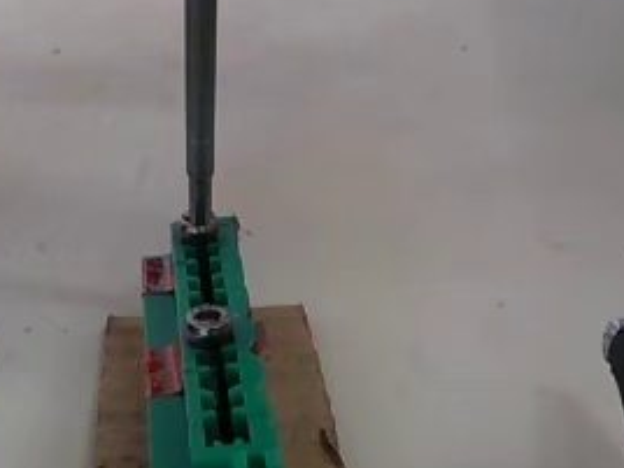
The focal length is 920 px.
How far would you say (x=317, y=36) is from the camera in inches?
6.95

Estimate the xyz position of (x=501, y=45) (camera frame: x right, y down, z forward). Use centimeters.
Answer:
(3.5, -3.6, 17.8)

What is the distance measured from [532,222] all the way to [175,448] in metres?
0.068

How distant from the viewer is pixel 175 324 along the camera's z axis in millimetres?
102

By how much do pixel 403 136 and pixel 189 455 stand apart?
76mm

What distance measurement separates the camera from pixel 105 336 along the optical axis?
114 mm

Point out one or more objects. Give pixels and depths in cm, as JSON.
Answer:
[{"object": "small green block", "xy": [222, 415], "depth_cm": 9.4}]

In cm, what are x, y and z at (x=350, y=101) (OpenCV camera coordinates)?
(0.6, -2.3, 15.9)

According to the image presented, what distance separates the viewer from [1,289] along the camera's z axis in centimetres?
12.1

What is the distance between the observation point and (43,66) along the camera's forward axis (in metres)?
0.164

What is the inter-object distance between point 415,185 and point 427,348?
3.4 centimetres

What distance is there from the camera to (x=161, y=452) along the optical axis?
9.3 cm

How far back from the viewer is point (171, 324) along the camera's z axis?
10.3 cm

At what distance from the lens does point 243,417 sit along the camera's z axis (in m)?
0.091
